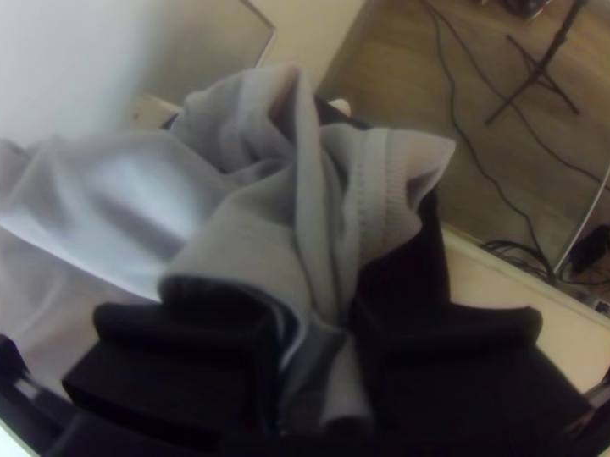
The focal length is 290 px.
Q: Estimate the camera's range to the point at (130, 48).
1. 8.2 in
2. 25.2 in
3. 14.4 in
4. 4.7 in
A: 3
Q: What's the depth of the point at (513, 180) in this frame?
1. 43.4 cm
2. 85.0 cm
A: 2
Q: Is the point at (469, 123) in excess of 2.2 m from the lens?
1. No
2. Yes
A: 1
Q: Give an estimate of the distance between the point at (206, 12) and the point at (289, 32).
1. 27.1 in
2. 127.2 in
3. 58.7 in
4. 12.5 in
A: 4
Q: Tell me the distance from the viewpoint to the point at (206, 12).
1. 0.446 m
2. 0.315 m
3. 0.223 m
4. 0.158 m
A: 1
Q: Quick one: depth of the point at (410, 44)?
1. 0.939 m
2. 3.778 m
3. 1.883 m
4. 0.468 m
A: 1
